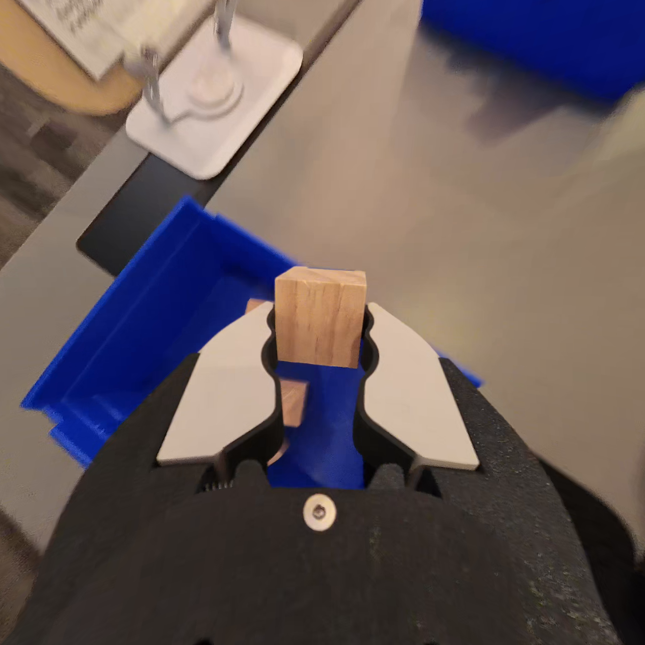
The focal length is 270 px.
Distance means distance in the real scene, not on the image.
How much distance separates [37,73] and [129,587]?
31.2 cm

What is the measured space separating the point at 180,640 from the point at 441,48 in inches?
21.25

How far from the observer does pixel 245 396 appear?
0.252ft

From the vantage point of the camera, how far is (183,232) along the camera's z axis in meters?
0.247

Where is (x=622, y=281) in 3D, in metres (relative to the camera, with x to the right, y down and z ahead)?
(0.318, -0.044, 0.287)

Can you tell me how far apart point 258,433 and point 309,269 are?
89 millimetres

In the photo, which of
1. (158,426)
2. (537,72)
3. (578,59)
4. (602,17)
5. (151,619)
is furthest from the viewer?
(537,72)

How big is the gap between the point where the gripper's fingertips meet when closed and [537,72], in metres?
0.445

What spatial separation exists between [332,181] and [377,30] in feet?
0.756

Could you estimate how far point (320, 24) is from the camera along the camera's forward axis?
377 millimetres

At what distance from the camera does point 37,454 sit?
307mm

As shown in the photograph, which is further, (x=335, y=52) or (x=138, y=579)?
(x=335, y=52)

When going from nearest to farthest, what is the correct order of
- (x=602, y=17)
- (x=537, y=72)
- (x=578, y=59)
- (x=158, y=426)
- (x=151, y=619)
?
(x=151, y=619) < (x=158, y=426) < (x=602, y=17) < (x=578, y=59) < (x=537, y=72)

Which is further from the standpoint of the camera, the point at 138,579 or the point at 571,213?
the point at 571,213

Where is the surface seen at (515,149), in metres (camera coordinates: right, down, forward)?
(0.229, -0.205, 0.322)

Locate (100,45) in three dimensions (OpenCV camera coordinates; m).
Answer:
(-0.165, -0.206, 0.201)

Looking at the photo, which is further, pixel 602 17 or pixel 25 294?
pixel 25 294

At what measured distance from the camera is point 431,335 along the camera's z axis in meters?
0.295

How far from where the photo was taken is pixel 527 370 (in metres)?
0.281

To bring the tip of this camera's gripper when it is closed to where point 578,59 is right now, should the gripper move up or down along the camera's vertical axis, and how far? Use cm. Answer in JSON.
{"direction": "up", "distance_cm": 28.6}

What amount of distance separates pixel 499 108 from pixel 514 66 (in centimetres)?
6.3

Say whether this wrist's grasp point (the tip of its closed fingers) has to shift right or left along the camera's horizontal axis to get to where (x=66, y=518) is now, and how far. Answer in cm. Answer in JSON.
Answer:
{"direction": "left", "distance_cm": 4.7}

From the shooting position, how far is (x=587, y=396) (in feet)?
0.891

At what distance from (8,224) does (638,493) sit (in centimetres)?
210.1

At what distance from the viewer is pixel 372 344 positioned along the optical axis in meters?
0.099

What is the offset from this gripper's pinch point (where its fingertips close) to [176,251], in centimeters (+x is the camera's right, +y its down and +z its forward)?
(-13.5, -5.8, 10.7)

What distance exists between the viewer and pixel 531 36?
0.310 metres
